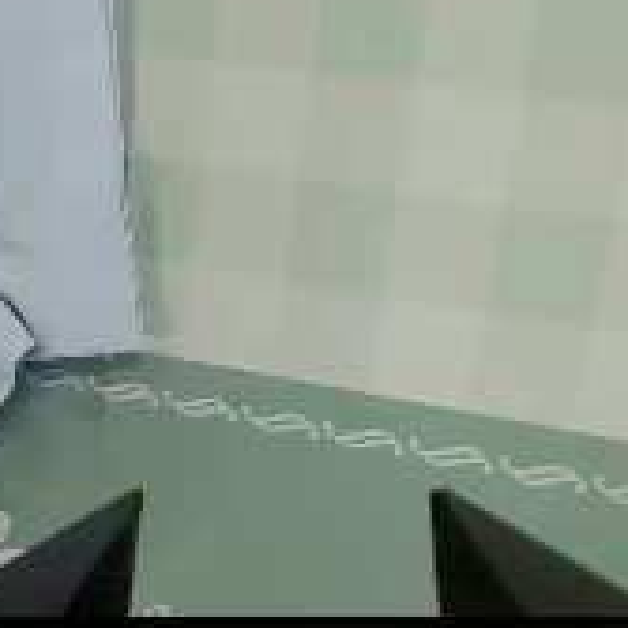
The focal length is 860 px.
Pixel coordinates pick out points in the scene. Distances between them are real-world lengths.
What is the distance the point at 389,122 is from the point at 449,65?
2.9 cm

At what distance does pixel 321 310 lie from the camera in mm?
343

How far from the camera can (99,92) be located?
0.346 metres

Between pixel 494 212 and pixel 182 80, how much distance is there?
130mm

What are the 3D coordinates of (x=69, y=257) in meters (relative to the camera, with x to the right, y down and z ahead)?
(-0.103, -0.024, 0.362)

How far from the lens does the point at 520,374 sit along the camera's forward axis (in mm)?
330

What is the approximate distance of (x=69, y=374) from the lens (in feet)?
1.218

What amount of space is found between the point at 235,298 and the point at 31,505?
0.433ft

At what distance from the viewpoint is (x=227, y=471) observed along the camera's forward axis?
1.185ft

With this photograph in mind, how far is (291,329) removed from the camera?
347 millimetres

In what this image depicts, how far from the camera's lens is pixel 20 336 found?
361mm

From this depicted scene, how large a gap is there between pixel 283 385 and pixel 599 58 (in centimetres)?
16.8

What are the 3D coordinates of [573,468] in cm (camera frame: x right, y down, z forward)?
(9.8, 5.8, 32.8)

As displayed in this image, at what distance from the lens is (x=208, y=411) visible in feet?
1.179

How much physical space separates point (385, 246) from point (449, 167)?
37 mm

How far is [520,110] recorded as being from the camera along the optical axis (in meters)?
0.313

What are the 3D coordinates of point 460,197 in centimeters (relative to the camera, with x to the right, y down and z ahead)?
(5.4, -4.3, 32.3)

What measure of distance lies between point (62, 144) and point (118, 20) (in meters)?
0.055
